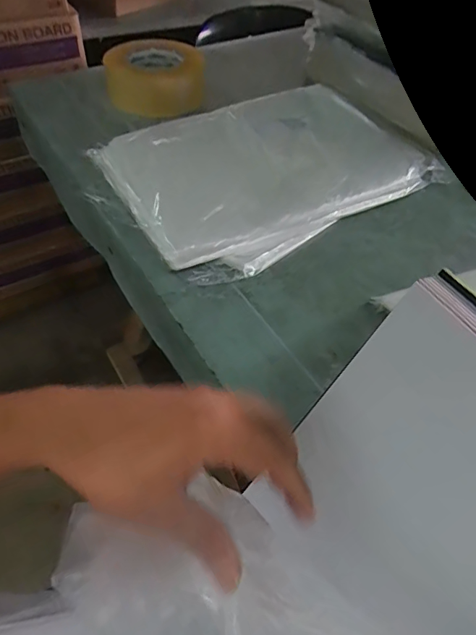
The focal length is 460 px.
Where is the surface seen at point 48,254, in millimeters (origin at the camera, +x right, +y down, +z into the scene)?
(-553, -185, 1334)

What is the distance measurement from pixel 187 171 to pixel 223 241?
0.378 ft

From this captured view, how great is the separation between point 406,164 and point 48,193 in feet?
3.293

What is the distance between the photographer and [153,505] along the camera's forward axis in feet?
0.691

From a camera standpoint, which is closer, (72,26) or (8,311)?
(72,26)

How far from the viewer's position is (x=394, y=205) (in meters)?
0.534

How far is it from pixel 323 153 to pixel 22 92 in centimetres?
47.6

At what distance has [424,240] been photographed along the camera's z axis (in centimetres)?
49.6

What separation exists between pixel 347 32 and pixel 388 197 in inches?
12.93

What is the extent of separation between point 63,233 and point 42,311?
0.324 meters

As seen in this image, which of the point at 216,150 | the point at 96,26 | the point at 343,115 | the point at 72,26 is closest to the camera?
the point at 216,150

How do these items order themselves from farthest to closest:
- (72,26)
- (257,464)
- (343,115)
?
(72,26)
(343,115)
(257,464)

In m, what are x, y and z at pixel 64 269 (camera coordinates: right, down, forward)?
(-0.535, -0.149, 1.410)

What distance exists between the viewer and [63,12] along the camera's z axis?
1.084m

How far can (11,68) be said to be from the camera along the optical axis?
110.0cm

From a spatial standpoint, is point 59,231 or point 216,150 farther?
point 59,231

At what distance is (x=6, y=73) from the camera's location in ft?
3.582

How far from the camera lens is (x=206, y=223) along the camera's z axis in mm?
455

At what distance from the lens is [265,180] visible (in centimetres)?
50.5

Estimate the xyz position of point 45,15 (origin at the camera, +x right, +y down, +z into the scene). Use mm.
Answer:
(-460, -724, 1095)

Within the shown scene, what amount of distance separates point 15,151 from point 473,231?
108.9 cm

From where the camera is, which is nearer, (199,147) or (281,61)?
(199,147)

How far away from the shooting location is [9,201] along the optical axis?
1.207m
